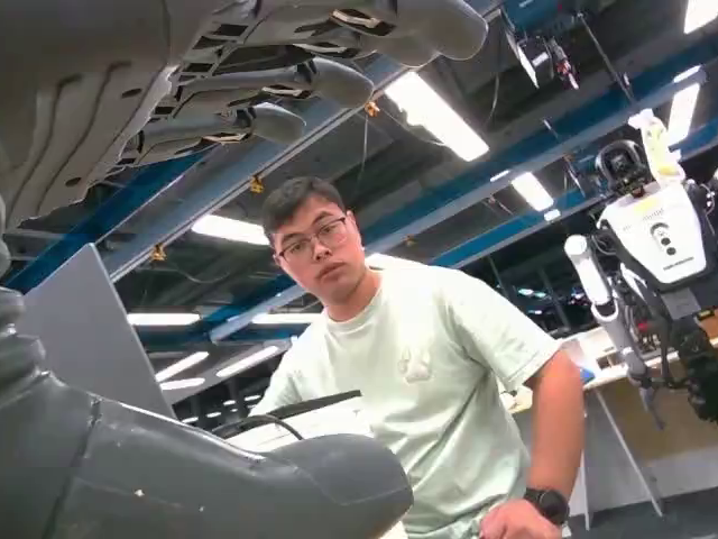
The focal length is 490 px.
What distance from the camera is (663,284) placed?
6.464ft

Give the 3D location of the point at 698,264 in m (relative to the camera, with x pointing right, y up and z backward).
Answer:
(1.357, 0.020, -1.894)

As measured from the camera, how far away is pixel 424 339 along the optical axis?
0.93 metres

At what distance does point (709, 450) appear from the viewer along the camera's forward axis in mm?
2638

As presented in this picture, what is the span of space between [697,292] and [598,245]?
0.45 meters

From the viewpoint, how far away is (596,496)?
294.5cm

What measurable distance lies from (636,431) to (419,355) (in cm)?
259.1

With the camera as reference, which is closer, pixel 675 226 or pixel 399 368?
pixel 399 368

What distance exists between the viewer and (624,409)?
286.8 centimetres

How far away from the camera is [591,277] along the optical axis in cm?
221.1

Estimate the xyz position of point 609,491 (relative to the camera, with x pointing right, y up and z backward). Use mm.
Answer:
(1543, -1366, -2905)

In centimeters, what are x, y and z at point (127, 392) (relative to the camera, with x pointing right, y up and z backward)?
(-25.7, -13.7, -53.6)

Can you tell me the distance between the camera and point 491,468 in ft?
2.92

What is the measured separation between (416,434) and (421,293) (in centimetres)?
26.7

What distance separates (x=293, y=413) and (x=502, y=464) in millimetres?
532

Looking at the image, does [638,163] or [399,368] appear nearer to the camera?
[399,368]

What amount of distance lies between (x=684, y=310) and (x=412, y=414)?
1.63 m

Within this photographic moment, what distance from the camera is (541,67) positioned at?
7.936 ft

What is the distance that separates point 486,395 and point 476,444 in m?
0.09

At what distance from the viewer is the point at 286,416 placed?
0.54m
